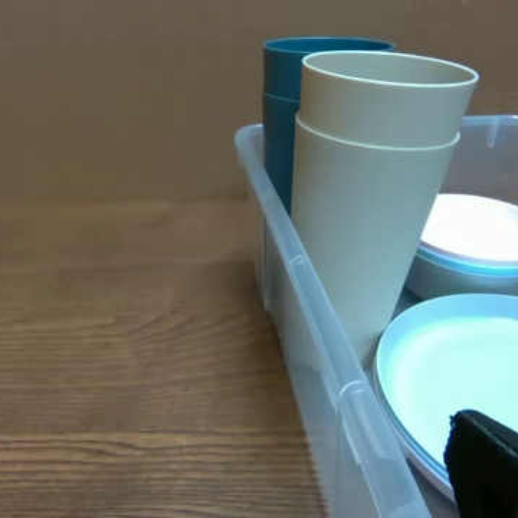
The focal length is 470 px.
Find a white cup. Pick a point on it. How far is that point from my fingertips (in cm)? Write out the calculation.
Where the fingertips would meet: pixel (217, 426), depth ≈ 9.5 cm
White cup: pixel (384, 98), depth ≈ 21.7 cm
Forward = object depth − fingertip depth = 21.7 − 9.5 = 12.2 cm
Right of the fingertips ≈ 7.7 cm
Down from the fingertips ≈ -10.9 cm
Total distance = √(forward² + right² + down²) = √(12.2² + 7.7² + (-10.9)²) = 18.1 cm
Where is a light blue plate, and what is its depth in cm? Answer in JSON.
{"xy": [510, 357], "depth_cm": 32.2}
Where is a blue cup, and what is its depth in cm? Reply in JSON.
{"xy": [285, 51], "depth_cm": 30.6}
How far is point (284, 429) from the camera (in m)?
0.296
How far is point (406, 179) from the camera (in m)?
0.241
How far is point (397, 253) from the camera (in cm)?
27.7
